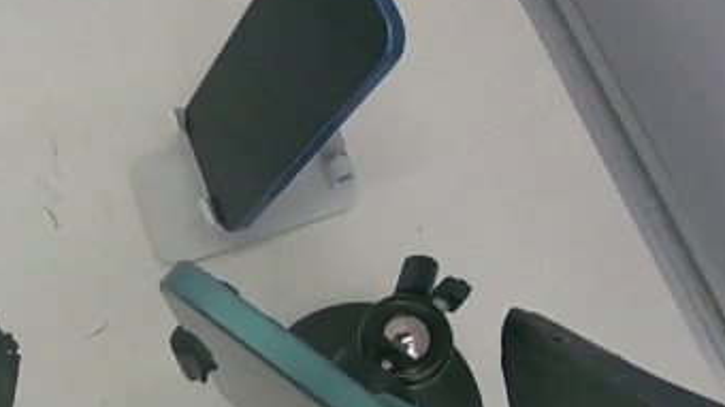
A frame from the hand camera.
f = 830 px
(1) How far must the jaws travel forward to reach the level of the silver-white phone stand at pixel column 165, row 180?
Solution: 22.3 centimeters
(2) Does the silver-white phone stand sit on the left-hand side of the gripper in this picture? (yes/no)
Solution: yes
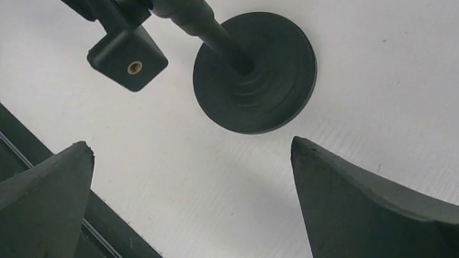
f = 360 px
(3) How far must the jaws travel forward to reach the level of the black pole stand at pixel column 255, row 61?
Solution: 14.3 centimeters
(4) Does the black pole stand sit on the left-hand side of the gripper in this picture? (yes/no)
Solution: no
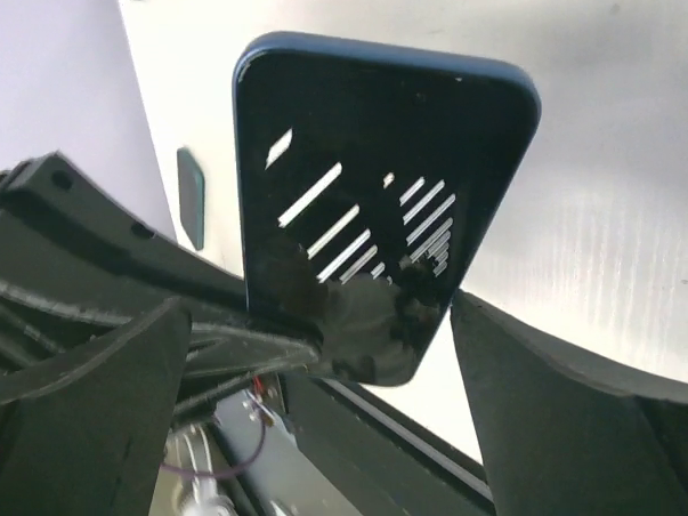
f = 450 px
(5) How far must the jaws travel forward to reach the level of the phone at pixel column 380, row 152?
Solution: 0.8 centimeters
(6) Does the phone sit on the left-hand side of the gripper in this picture? (yes/no)
Solution: no
